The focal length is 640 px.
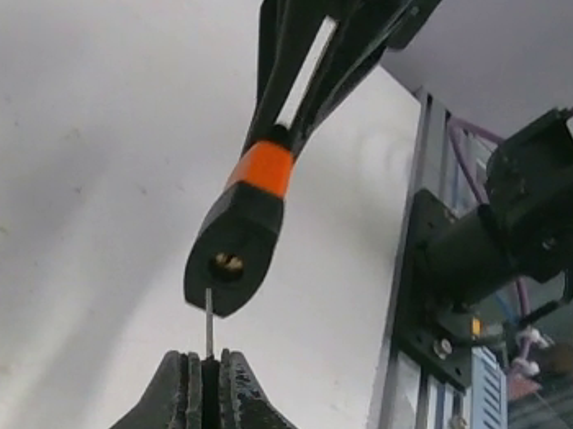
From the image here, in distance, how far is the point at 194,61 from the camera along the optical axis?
48.1cm

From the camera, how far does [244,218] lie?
0.18m

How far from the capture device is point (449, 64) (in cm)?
75.5

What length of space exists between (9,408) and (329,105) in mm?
172

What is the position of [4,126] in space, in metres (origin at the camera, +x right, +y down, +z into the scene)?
(-0.146, -0.046, 0.325)

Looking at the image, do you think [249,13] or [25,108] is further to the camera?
[249,13]

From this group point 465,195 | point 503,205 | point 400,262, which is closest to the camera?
point 503,205

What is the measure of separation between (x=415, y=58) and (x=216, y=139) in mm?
385

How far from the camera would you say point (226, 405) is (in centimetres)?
10.3

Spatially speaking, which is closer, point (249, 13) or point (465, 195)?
point (249, 13)

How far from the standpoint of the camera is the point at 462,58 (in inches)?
29.46

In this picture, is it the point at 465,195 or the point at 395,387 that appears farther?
the point at 465,195

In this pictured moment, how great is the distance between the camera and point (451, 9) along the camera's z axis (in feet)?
2.37

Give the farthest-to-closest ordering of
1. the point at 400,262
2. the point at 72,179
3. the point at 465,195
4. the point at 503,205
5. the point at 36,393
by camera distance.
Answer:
1. the point at 465,195
2. the point at 400,262
3. the point at 503,205
4. the point at 72,179
5. the point at 36,393

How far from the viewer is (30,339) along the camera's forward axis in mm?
265

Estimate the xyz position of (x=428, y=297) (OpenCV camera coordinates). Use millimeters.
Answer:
(105, 63, 492)

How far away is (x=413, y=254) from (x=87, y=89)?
27.5 centimetres

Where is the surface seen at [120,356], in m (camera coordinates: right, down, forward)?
(-0.078, 0.066, 0.290)

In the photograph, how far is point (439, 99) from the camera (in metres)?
0.78

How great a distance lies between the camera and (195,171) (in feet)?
1.34

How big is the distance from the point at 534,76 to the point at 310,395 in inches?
20.71

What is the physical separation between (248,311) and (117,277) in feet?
0.27

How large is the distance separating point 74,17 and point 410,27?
0.25m
